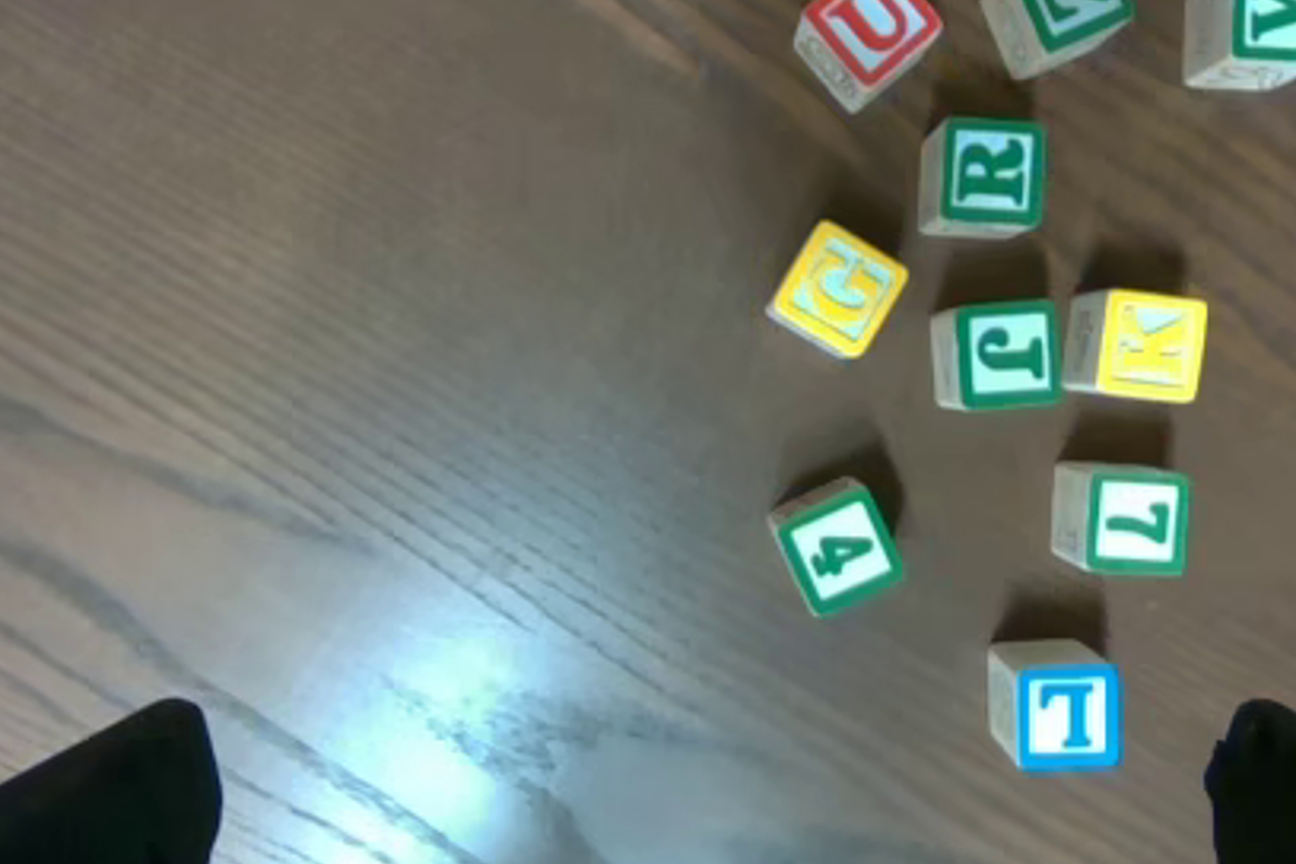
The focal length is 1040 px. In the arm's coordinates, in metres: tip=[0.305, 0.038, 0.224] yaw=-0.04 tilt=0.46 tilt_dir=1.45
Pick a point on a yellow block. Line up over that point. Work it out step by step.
Yellow block: at (843, 284)
Spot straight below the gripper: (673, 502)
Error right in the image ≈ 0.047 m
Error up in the image ≈ 0.067 m
Image right, in the arm's axes = (cos(yaw), sin(yaw)) = (cos(-0.04), sin(-0.04)) = (0.999, -0.040)
Image up, in the arm's axes = (-sin(yaw), cos(yaw)) = (0.040, 0.999)
Move = error right × image right + error up × image up = 0.047 × (0.999, -0.040) + 0.067 × (0.040, 0.999) = (0.050, 0.065) m
Target = tip + move = (0.305, 0.038) + (0.050, 0.065) = (0.355, 0.103) m
Length of the move = √(0.050² + 0.065²) = 0.082 m
Lined up before the move (within 0.02 m)? 0.082 ≥ 0.02, so no
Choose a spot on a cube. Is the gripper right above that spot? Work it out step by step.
Cube: at (1056, 1)
Spot straight below the gripper: (673, 502)
Error right in the image ≈ 0.108 m
Error up in the image ≈ 0.149 m
Image right, in the arm's axes = (cos(yaw), sin(yaw)) = (cos(-0.04), sin(-0.04)) = (0.999, -0.040)
Image up, in the arm's axes = (-sin(yaw), cos(yaw)) = (0.040, 0.999)
Move = error right × image right + error up × image up = 0.108 × (0.999, -0.040) + 0.149 × (0.040, 0.999) = (0.114, 0.145) m
Target = tip + move = (0.305, 0.038) + (0.114, 0.145) = (0.419, 0.183) m
Length of the move = √(0.114² + 0.145²) = 0.184 m
Lined up (within 0.02 m)? 0.184 ≥ 0.02, so no
